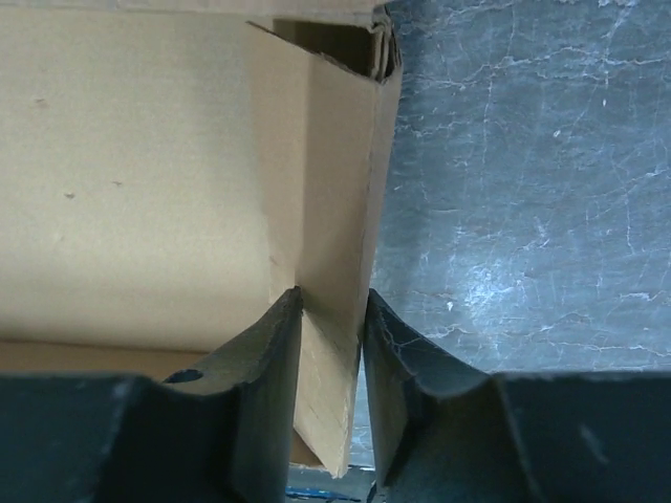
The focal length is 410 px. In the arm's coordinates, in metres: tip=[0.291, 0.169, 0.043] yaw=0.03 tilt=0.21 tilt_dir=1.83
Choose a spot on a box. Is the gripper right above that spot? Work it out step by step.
Box: at (194, 147)
Where the gripper would land: (330, 299)
Gap right in the image: about -0.052 m
Gap up in the image: about 0.044 m
Image right, in the arm's axes = (cos(yaw), sin(yaw)) = (cos(0.03), sin(0.03)) = (1.000, 0.030)
Image up, in the arm's axes = (-sin(yaw), cos(yaw)) = (-0.030, 1.000)
Move = gap right * image right + gap up * image up = -0.052 * (1.000, 0.030) + 0.044 * (-0.030, 1.000) = (-0.053, 0.042) m
Goal = tip + move = (0.291, 0.169) + (-0.053, 0.042) = (0.238, 0.211) m
Length of the move = sqrt((-0.053)^2 + 0.042^2) = 0.068 m
Lined up (within 0.02 m)? 0.068 >= 0.02, so no
